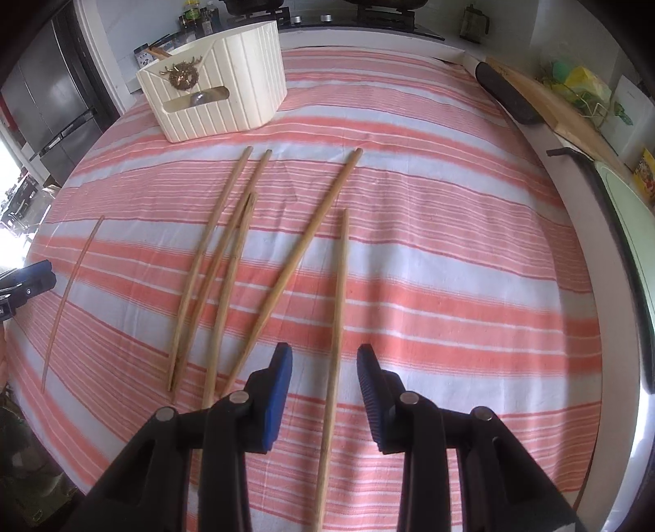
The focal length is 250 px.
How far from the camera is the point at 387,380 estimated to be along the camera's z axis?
0.279 feet

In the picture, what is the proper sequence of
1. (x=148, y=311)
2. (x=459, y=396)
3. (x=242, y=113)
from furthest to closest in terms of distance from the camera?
(x=242, y=113), (x=148, y=311), (x=459, y=396)

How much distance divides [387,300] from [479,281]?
0.241ft

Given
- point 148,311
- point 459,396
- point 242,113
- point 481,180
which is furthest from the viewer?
point 242,113

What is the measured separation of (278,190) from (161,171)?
0.540 ft

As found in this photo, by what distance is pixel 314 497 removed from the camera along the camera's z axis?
106 millimetres

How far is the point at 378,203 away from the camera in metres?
0.189

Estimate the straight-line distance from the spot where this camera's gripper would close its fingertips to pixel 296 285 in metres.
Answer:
0.053

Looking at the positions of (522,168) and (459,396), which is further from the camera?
(522,168)

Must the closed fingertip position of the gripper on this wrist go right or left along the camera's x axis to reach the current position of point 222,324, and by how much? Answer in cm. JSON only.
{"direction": "left", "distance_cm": 6.6}

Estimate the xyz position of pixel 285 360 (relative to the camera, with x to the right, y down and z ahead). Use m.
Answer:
(-0.016, 0.032, 0.101)

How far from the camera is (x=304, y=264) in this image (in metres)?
0.171

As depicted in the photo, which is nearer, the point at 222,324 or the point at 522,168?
the point at 222,324

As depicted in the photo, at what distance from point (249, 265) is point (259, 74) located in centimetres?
21.3

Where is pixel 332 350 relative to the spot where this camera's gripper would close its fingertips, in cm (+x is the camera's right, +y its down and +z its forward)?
(0.4, 0.3, 1.6)

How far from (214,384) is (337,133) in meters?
0.253

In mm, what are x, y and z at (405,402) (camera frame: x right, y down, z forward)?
(26, 39, 71)

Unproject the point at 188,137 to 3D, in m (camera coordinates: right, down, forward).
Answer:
(-0.174, -0.188, 0.252)

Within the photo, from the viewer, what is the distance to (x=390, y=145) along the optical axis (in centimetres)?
21.9

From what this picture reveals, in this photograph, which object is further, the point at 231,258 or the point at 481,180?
the point at 481,180

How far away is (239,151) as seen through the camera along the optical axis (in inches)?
9.06

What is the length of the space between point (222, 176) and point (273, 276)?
0.125 meters

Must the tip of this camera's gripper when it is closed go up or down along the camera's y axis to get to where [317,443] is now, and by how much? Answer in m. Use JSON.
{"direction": "down", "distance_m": 0.055}

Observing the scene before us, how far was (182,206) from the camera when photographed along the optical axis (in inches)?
7.99

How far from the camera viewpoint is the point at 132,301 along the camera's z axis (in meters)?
0.165

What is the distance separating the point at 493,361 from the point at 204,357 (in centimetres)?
19.2

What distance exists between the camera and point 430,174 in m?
0.201
